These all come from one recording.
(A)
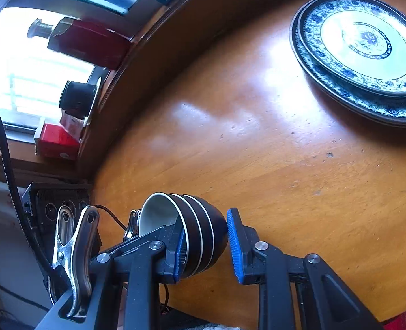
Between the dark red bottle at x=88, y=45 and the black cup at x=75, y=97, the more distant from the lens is the black cup.
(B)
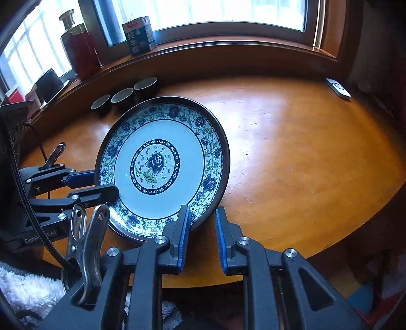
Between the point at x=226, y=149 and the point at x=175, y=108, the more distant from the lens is the point at x=175, y=108.
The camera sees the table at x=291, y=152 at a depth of 212 mm.
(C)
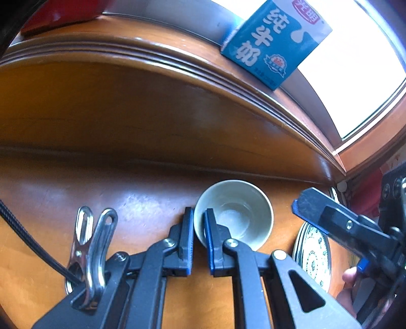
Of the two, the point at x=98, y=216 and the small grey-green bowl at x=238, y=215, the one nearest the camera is the point at x=98, y=216.
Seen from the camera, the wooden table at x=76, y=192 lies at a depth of 89 mm.
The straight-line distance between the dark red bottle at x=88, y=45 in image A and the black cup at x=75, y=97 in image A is 172 mm.
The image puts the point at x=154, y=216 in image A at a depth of 141 mm.
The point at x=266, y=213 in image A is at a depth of 146 mm.
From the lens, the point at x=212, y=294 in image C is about 110 mm away.
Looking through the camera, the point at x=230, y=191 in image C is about 135 mm away.
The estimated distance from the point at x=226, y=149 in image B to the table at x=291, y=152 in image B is 146 mm.
